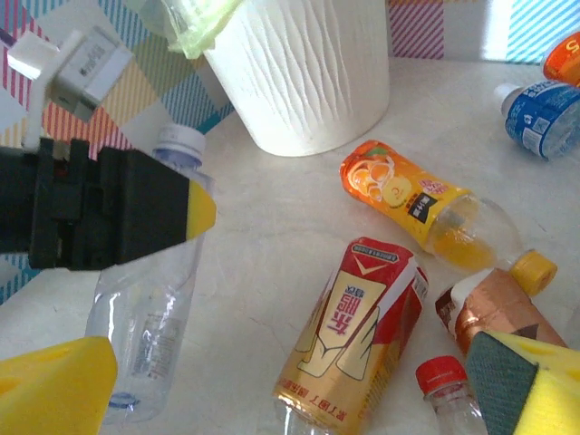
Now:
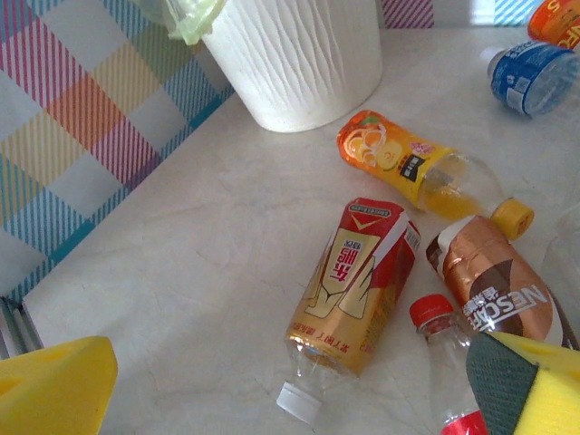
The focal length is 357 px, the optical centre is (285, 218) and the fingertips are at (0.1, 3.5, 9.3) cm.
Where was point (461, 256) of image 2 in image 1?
[478, 316]
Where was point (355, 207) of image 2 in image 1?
[359, 247]
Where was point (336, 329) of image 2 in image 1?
[332, 391]
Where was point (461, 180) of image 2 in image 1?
[476, 225]
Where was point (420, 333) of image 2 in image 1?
[427, 400]
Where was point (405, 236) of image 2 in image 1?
[413, 284]
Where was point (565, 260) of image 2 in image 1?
out of view
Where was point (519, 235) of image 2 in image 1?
[540, 290]
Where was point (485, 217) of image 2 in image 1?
[503, 269]
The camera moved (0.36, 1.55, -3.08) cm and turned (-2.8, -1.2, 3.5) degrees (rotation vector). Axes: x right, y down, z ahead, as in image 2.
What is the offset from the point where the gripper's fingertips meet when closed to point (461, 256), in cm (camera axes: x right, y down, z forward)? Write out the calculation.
Match in image 1: (478, 316)
Lens distortion: small
With the camera's turn undone = (478, 316) rotated by (2.8, 1.2, -3.5) degrees = (491, 286)
Shift in x = 491 - 461 = 30 px
Pixels from centre = 491 - 285 = 206 px
Depth = (focal length × move right - pixels from centre × move ahead) / shift = (357 × 0.36 - 206 × (-3.08)) / 30 = (128.52 - (-634.48)) / 30 = 763 / 30 = 25.4 cm
Right of the camera = (x - centre x) × depth / focal length = (461 - 285) × 25.4 / 357 = 12.5 cm
Down from the camera = (y - centre y) × depth / focal length = (256 - 218) × 25.4 / 357 = 2.7 cm
Offset = (right, down, depth) - fingertips = (12.5, 2.7, 25.4) - (0.1, 3.5, 9.3) = (12.4, -0.8, 16.1) cm
Between the fingers? no
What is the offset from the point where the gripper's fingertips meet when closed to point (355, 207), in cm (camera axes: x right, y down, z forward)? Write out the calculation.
Match in image 1: (359, 247)
Lens distortion: small
With the camera's turn undone = (359, 247) rotated by (2.8, 1.2, -3.5) degrees = (368, 225)
Shift in y = 225 - 207 = 18 px
Pixels from centre = 225 - 218 = 7 px
Depth = (focal length × move down - pixels from centre × move ahead) / shift = (357 × 1.55 - 7 × (-3.08)) / 18 = (553.35 - (-21.56)) / 18 = 574.91 / 18 = 31.9 cm
Right of the camera = (x - centre x) × depth / focal length = (355 - 285) × 31.9 / 357 = 6.3 cm
Down from the camera = (y - centre y) × depth / focal length = (207 - 218) × 31.9 / 357 = -1.0 cm
Offset = (right, down, depth) - fingertips = (6.3, -1.0, 31.9) - (0.1, 3.5, 9.3) = (6.2, -4.5, 22.6) cm
Between the fingers? no
